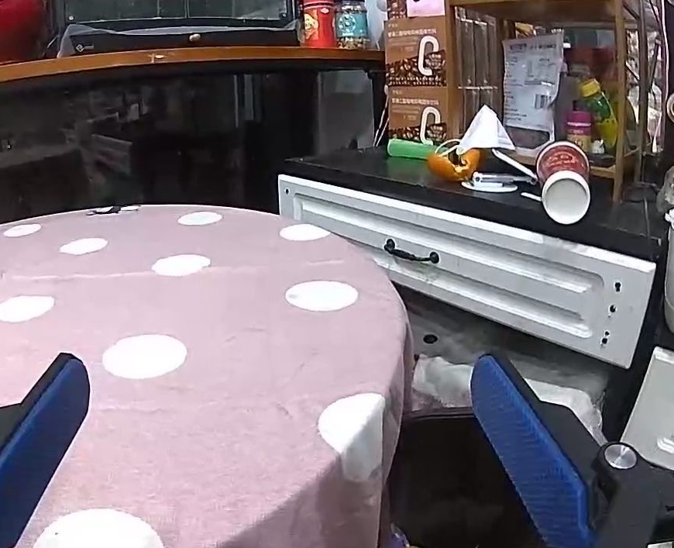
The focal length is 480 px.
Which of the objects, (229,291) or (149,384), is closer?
(149,384)

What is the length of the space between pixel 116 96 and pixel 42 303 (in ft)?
5.794

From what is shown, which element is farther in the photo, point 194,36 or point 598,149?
point 194,36

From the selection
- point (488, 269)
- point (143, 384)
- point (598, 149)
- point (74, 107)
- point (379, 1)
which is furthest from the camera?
point (74, 107)

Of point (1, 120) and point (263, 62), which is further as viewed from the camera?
point (1, 120)

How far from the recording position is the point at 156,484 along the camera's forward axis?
23.8 centimetres

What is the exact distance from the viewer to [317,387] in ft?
1.092

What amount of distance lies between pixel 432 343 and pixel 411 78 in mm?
578

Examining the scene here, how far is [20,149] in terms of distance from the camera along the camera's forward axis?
5.065 ft

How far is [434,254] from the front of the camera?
2.473 feet

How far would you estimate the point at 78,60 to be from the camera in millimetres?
678

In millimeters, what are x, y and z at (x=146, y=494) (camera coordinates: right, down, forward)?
(-101, 125, 229)

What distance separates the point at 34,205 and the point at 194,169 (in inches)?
23.70

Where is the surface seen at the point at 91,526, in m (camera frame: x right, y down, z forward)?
(-0.122, 0.137, 0.200)

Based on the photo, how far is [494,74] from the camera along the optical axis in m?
0.927

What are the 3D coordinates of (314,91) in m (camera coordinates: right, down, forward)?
(-0.066, -0.598, 1.492)

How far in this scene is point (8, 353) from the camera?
1.122ft

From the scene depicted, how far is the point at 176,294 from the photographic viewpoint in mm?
471

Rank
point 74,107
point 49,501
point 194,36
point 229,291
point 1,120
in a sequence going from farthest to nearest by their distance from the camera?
point 74,107 > point 1,120 > point 194,36 > point 229,291 > point 49,501

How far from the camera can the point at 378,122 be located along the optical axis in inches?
47.64

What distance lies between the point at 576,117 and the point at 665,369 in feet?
1.591

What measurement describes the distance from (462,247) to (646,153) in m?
0.422

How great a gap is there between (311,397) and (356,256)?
0.906 ft
